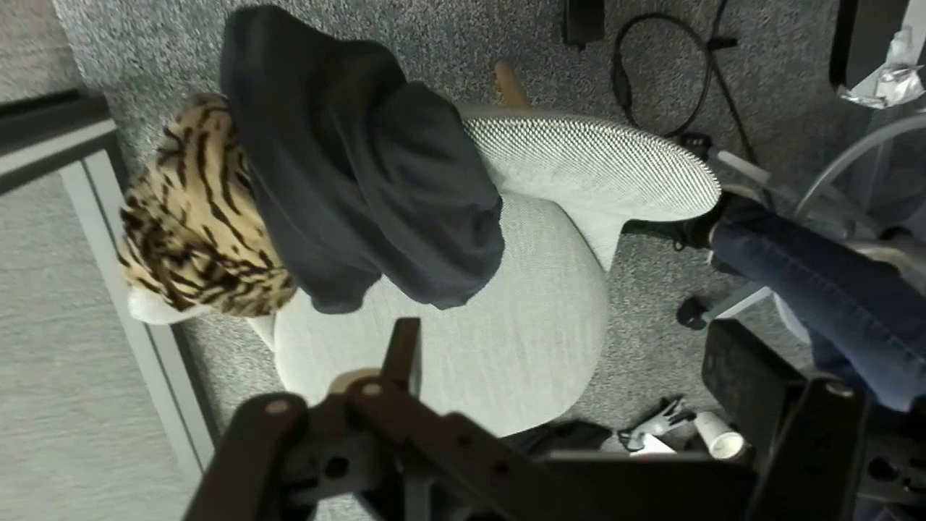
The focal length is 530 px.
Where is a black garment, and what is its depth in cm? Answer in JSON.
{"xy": [377, 200], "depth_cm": 26.4}
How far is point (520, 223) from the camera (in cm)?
63.7
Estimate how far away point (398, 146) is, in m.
0.26
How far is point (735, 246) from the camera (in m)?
0.85
